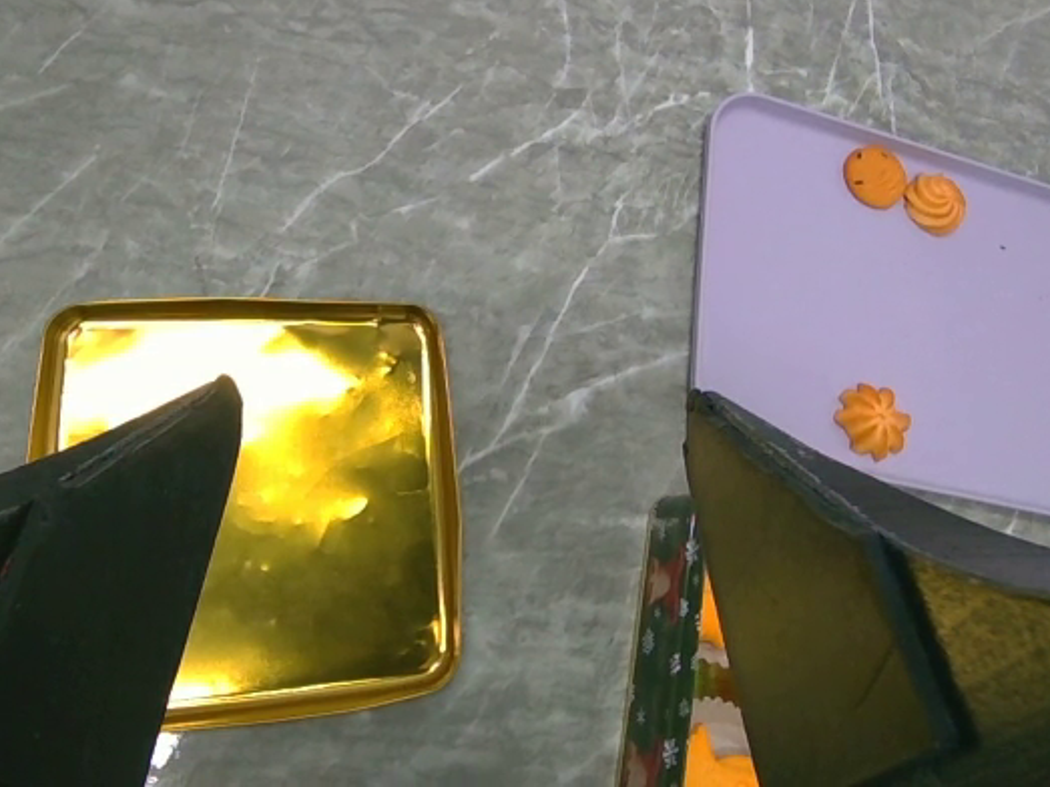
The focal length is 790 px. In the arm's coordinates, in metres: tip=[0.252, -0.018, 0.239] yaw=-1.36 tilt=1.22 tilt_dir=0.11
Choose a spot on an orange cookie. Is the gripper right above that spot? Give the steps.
Orange cookie: pixel (876, 175)
Going straight down, the gripper lands at: (339, 502)
Offset right in the picture ≈ 0.315 m
Offset up in the picture ≈ 0.210 m
Picture right, in the arm's axes = (cos(yaw), sin(yaw)) = (cos(-1.36), sin(-1.36)) = (0.209, -0.978)
Picture up, in the arm's axes = (-sin(yaw), cos(yaw)) = (0.978, 0.209)
Move = offset right × picture right + offset up × picture up = 0.315 × (0.209, -0.978) + 0.210 × (0.978, 0.209) = (0.271, -0.264) m
New position = tip + move = (0.252, -0.018) + (0.271, -0.264) = (0.523, -0.282) m
Distance to move = √(0.271² + (-0.264)²) = 0.378 m
Lined up (within 0.02 m)? 0.378 ≥ 0.02, so no
